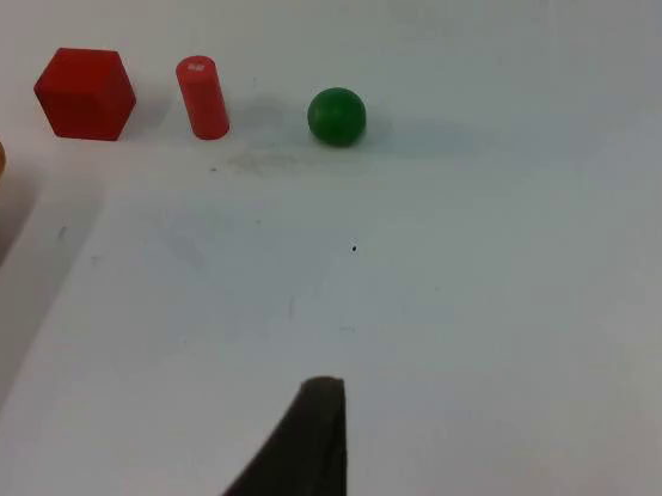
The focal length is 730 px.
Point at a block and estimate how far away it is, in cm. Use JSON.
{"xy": [84, 90], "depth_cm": 52.9}
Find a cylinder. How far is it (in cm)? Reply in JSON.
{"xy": [195, 72], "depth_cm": 52.4}
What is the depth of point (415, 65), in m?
0.62
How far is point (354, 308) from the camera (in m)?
0.46
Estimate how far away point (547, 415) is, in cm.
41.3
